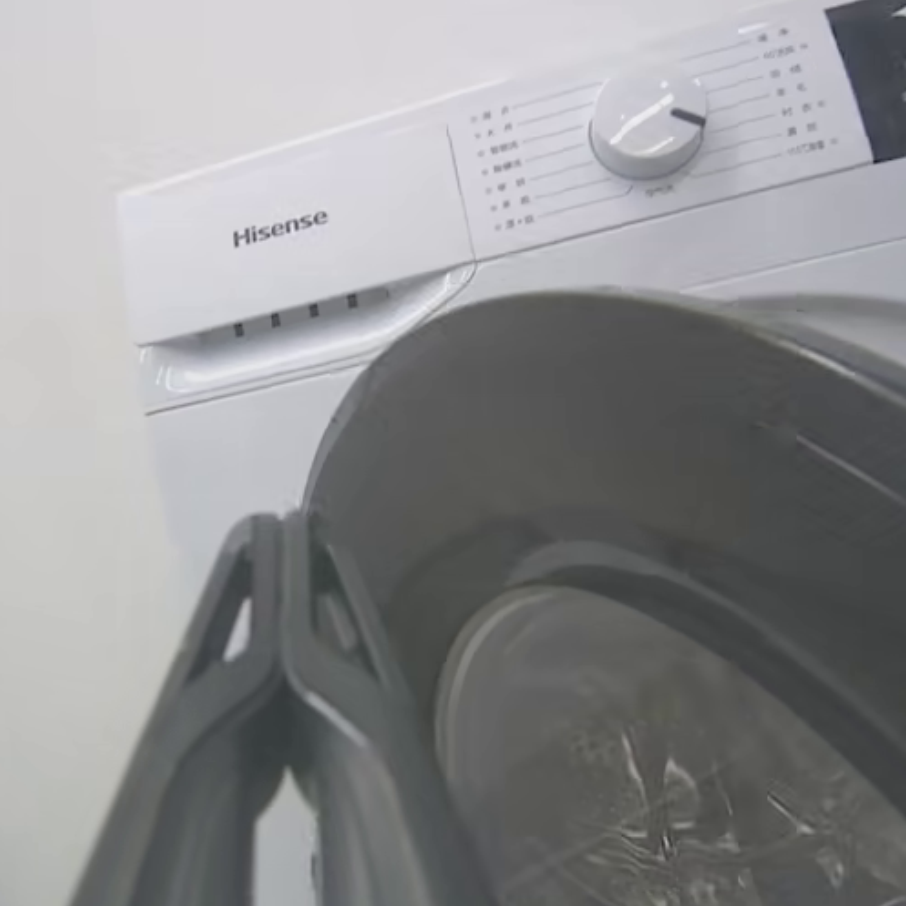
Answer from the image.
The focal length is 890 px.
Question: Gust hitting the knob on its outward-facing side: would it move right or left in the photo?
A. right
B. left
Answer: B.

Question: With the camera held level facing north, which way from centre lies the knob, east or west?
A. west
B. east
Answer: B.

